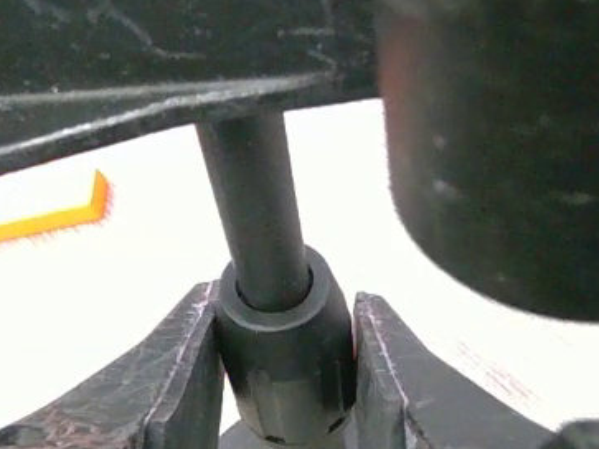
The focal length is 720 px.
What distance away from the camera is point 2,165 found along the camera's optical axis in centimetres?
7.3

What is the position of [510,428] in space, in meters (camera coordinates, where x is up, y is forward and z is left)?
(-0.022, 0.076, -0.023)

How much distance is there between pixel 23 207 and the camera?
1.164 feet

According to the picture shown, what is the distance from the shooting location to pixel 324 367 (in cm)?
12.6

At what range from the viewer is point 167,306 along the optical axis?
313 millimetres

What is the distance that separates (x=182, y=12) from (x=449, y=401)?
5.4 centimetres

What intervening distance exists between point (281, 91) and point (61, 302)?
11.24 inches

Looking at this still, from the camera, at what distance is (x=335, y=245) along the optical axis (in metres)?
0.308

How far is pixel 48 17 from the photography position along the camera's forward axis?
2.69 inches

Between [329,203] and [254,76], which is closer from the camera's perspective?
[254,76]

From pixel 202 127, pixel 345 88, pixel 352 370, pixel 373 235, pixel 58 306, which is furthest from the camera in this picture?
pixel 58 306

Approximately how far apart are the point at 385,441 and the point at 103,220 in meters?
0.300

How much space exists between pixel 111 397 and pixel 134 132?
35 millimetres

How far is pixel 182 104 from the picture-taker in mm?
71

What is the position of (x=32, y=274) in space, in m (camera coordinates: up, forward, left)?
(-0.024, 0.345, 0.129)

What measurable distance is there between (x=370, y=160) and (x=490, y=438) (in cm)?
26.1

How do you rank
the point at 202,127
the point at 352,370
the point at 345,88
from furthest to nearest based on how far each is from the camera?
the point at 352,370, the point at 202,127, the point at 345,88

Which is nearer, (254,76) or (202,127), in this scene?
(254,76)

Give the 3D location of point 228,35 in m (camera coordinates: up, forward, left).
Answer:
(0.018, 0.067, 0.007)

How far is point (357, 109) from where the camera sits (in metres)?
0.352

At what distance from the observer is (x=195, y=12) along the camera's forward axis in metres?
0.066

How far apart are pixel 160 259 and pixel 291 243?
225mm

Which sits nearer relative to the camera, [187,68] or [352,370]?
[187,68]
